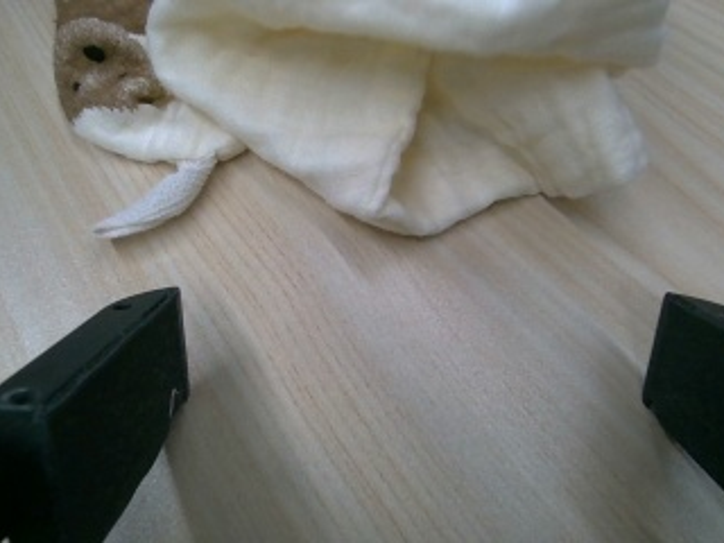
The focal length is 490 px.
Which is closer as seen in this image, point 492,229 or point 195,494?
point 195,494

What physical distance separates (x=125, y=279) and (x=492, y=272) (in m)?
0.081

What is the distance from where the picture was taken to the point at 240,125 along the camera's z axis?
0.378 feet

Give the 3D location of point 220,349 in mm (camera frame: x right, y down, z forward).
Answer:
(-29, 16, 102)

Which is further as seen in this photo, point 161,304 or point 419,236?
point 419,236

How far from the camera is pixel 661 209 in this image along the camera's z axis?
11.6 centimetres

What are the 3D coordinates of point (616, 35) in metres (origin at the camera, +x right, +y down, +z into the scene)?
(0.046, -0.043, 0.089)

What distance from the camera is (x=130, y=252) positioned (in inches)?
4.44

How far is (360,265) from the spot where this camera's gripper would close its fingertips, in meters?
0.013

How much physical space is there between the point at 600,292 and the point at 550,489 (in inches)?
1.69

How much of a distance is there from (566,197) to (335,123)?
5.8cm

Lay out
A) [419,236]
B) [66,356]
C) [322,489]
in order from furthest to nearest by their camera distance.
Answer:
[419,236]
[322,489]
[66,356]

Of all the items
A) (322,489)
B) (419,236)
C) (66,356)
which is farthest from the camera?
(419,236)

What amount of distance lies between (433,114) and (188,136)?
61 millimetres

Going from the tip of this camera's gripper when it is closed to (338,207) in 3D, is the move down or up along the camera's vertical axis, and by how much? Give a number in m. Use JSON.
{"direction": "up", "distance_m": 0.021}

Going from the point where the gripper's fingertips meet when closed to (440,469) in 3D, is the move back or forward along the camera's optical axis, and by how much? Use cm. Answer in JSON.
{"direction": "back", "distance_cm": 2.2}

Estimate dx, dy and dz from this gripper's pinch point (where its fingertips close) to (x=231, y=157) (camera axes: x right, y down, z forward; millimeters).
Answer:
(-43, -35, 12)

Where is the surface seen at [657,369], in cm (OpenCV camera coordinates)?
(4.9, 1.6, 8.1)

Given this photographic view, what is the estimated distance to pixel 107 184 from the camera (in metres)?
0.122

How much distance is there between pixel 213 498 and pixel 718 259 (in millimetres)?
118

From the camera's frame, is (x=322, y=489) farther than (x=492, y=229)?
No

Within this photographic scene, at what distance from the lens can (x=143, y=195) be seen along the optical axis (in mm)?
118

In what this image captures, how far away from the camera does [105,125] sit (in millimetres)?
122

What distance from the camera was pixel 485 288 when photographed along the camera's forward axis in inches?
4.21

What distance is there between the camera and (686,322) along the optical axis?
0.242ft

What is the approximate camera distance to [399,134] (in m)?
0.107
